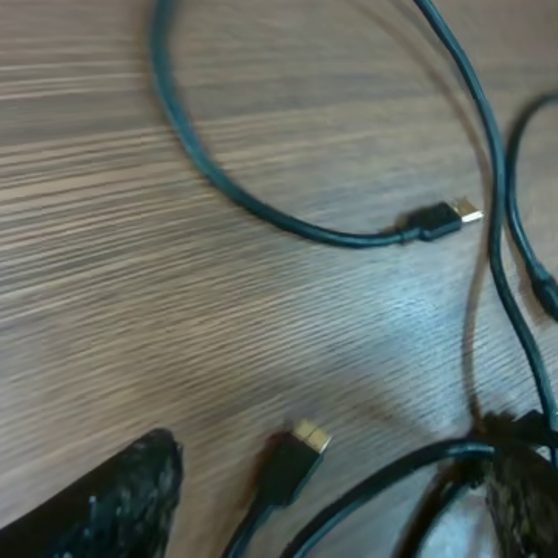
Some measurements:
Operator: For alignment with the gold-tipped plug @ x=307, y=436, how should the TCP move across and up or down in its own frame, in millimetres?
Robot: The in-plane displacement from the gripper axis to the gold-tipped plug @ x=307, y=436 amounts to 11 millimetres left and 58 millimetres down.
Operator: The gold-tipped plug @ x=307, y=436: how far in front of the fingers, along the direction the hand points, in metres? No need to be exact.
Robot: 0.07 metres from the fingertips.
